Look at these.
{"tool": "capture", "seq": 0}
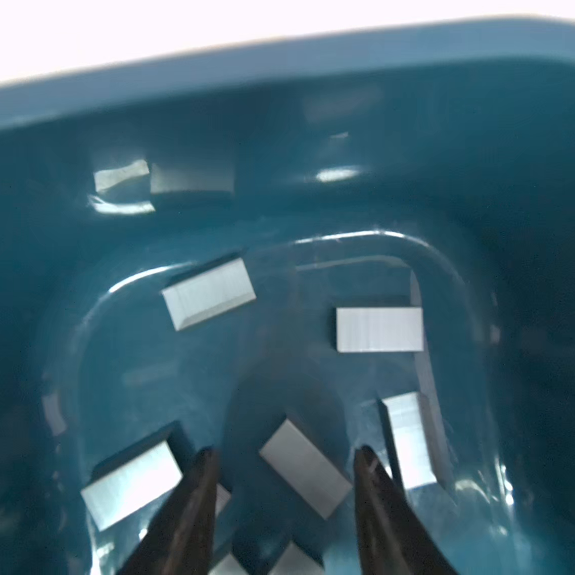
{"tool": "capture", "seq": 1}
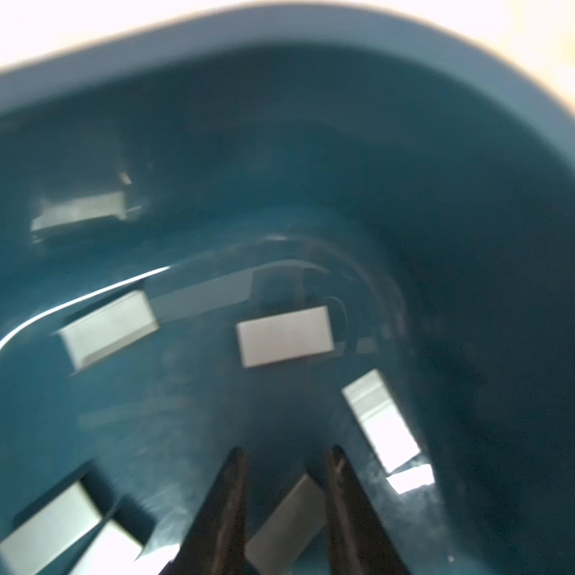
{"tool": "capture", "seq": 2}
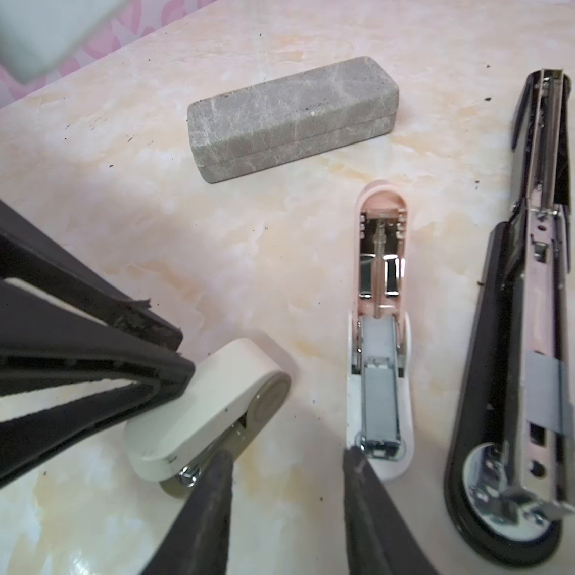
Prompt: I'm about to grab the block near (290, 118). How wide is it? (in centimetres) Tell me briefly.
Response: The real-world width of the block near (290, 118) is close to 6.8cm.

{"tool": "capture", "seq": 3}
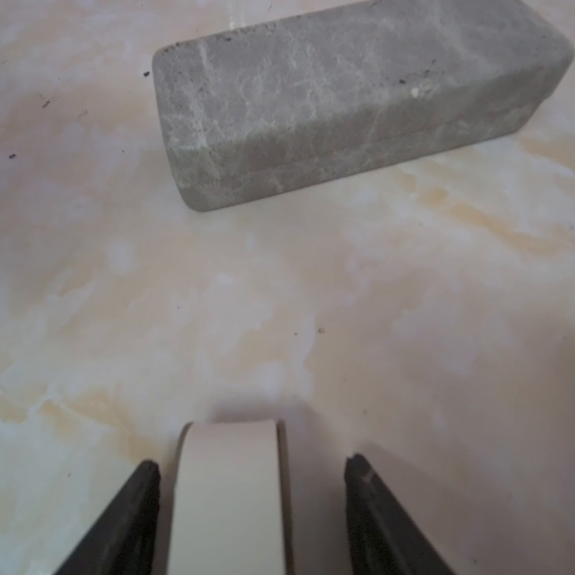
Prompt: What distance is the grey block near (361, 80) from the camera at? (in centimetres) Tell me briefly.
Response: From where the picture was taken, the grey block near (361, 80) is about 12.8cm away.

